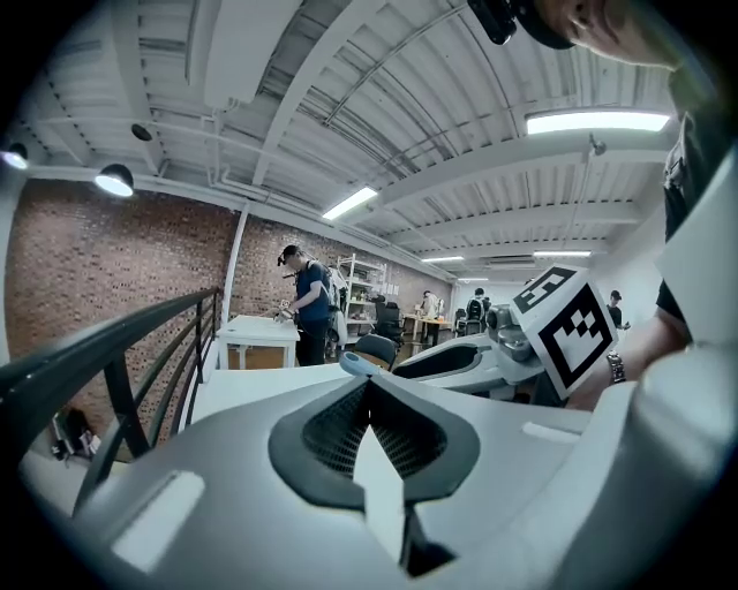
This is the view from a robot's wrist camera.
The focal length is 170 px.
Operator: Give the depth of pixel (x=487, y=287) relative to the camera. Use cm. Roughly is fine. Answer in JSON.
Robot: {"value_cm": 510}
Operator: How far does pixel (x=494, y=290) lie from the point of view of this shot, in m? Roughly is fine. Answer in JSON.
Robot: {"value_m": 4.94}
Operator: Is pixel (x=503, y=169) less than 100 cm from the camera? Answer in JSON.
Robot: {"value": false}
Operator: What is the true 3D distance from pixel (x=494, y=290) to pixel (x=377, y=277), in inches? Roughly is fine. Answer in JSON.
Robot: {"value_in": 152}
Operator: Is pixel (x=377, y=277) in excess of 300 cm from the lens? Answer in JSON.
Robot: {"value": true}
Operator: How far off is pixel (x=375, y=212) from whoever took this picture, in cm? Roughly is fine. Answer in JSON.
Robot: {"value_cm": 284}
